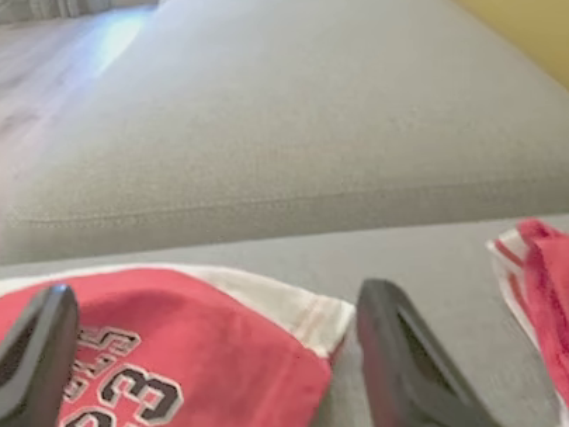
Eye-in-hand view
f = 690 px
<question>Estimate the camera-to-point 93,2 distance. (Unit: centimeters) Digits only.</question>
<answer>357.8</answer>
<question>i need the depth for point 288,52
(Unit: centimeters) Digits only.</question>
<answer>83.3</answer>
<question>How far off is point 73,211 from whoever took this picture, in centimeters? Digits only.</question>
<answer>57.1</answer>
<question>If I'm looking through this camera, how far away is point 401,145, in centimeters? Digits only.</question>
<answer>58.7</answer>
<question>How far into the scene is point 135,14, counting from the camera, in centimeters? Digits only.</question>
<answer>336.4</answer>
